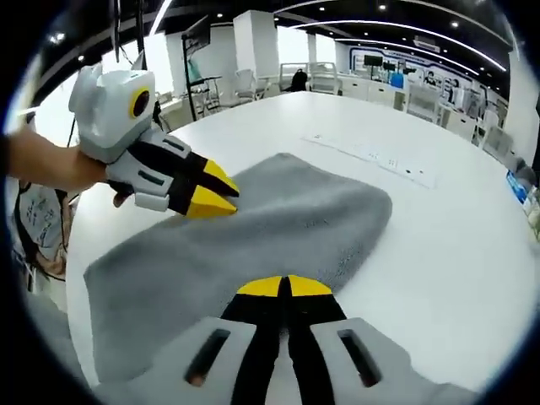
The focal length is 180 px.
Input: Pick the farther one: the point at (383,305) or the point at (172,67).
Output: the point at (172,67)
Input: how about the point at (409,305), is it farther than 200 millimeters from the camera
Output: no
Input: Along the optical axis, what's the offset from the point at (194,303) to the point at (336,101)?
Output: 569 millimeters
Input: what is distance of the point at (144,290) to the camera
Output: 127 millimeters
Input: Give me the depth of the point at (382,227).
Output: 167 millimeters
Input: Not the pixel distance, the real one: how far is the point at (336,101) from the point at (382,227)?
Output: 709 millimeters
